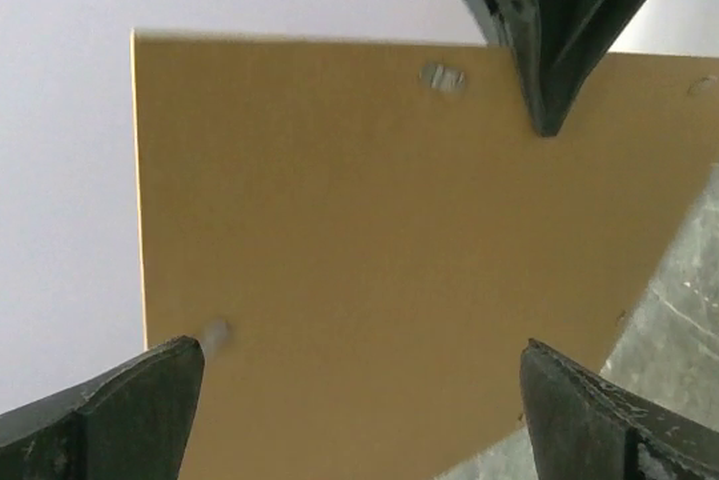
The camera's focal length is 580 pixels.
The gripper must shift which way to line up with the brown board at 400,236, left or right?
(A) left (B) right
(B)
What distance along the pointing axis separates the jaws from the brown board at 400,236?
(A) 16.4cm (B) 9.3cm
(B)
